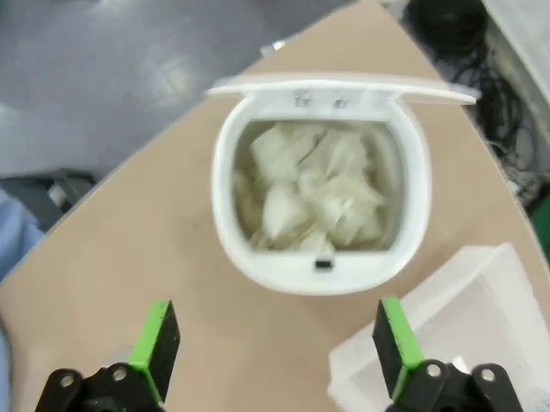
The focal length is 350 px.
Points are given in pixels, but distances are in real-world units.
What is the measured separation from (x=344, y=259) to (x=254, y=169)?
3.82 inches

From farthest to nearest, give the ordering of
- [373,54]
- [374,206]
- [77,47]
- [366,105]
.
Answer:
1. [77,47]
2. [373,54]
3. [374,206]
4. [366,105]

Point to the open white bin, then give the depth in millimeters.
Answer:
(264, 266), 211 millimeters

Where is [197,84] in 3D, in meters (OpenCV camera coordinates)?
(-0.282, -0.442, 1.211)

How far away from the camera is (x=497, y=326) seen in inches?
13.73

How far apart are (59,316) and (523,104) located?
166.5 centimetres

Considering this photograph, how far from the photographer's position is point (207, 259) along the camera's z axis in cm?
34.3

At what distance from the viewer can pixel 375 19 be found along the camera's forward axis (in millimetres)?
335

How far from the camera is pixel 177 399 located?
350 millimetres

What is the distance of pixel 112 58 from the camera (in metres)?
1.19

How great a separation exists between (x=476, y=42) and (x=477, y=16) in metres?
0.11

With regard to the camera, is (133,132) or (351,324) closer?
(351,324)

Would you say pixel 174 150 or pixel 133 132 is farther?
pixel 133 132

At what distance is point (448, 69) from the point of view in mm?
1202

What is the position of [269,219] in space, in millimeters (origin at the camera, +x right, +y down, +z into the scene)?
(-4, 9, 240)

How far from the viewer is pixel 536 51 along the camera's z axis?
3.380ft

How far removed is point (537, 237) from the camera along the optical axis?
106.6 centimetres

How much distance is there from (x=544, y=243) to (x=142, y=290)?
1.37m
